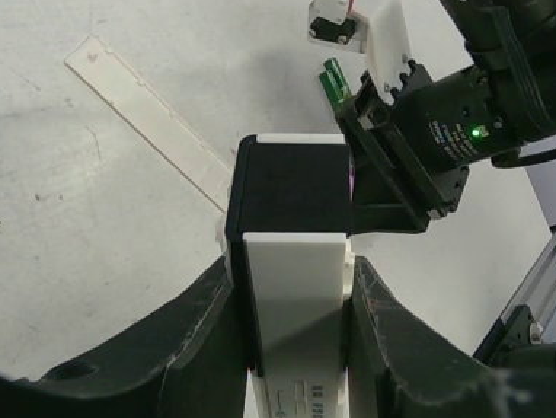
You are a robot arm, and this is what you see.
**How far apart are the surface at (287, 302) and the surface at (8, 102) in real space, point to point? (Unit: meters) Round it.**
About 0.23 m.

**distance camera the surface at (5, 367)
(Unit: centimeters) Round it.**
About 26 cm.

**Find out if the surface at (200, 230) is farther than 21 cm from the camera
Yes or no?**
yes

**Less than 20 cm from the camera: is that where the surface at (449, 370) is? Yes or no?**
yes

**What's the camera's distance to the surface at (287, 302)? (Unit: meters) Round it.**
Approximately 0.11 m.

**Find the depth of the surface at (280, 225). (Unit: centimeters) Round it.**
It's about 10 cm away.

